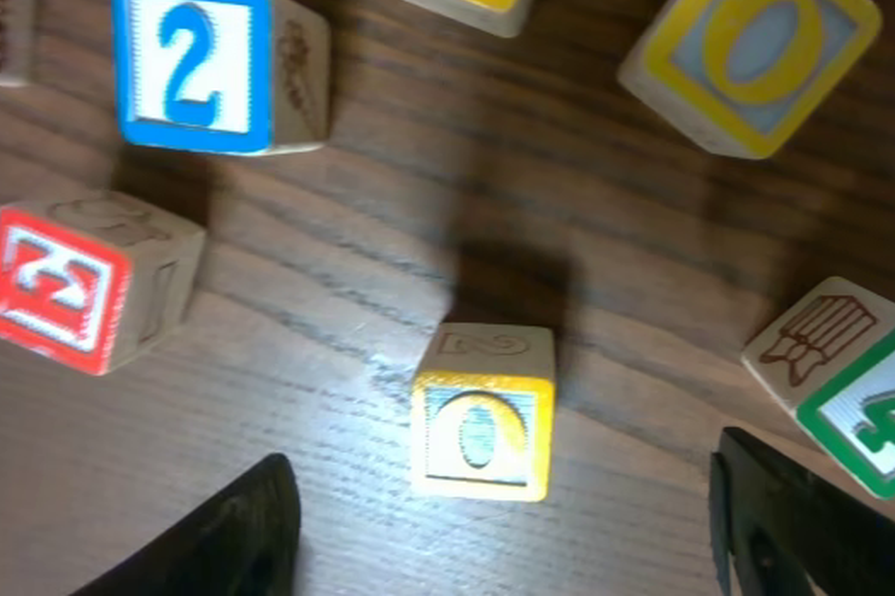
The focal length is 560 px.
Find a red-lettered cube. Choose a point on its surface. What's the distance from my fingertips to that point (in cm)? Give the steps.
Where the fingertips would meet: pixel (487, 489), depth ≈ 9.5 cm
Red-lettered cube: pixel (58, 287), depth ≈ 11.6 cm
Forward = object depth − fingertip depth = 11.6 − 9.5 = 2.1 cm
Right of the fingertips ≈ -9.0 cm
Down from the fingertips ≈ -3.4 cm
Straight-line distance = √(forward² + right² + down²) = √(2.1² + (-9.0)² + (-3.4)²) = 9.8 cm
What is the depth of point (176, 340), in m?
0.151
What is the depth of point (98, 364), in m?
0.120
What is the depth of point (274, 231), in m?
0.140
